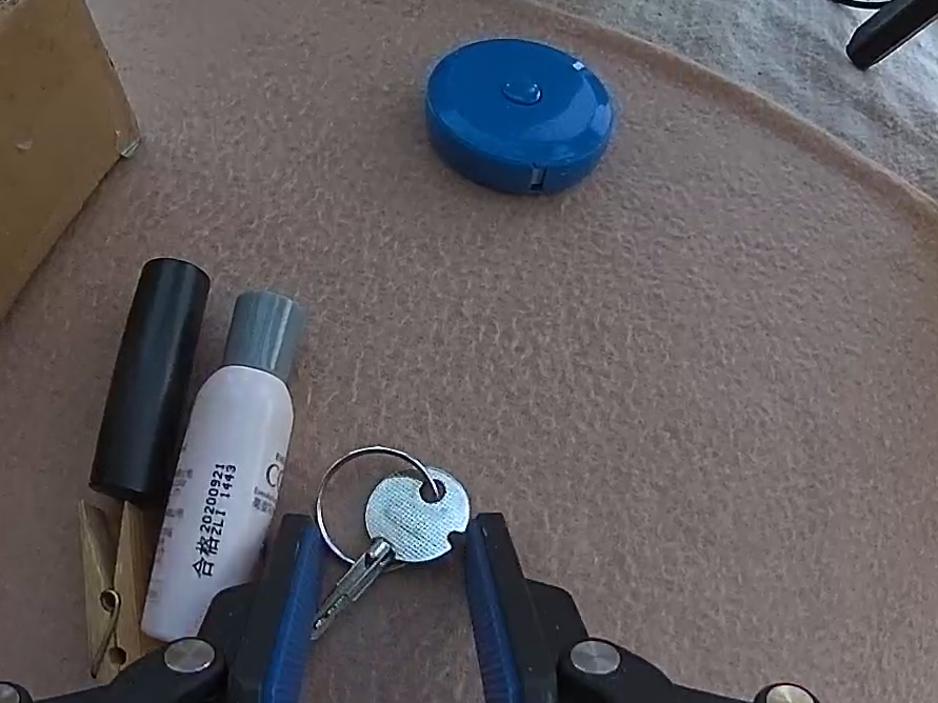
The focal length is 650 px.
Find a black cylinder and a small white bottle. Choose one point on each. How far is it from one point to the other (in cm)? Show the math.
Black cylinder: at (133, 468), depth ≈ 11.8 cm
Small white bottle: at (226, 482), depth ≈ 11.3 cm
Difference in the image plane ≈ 2.1 cm
Depth difference = 11.8 - 11.3 = 0.5 cm
Distance = √(difference in the image plane² + depth difference²) = √(2.1² + 0.5²) = 2.2 cm
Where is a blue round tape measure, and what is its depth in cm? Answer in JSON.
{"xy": [519, 117], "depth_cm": 15.2}
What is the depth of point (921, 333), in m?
0.14
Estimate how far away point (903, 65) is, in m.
0.19
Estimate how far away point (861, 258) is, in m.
0.15
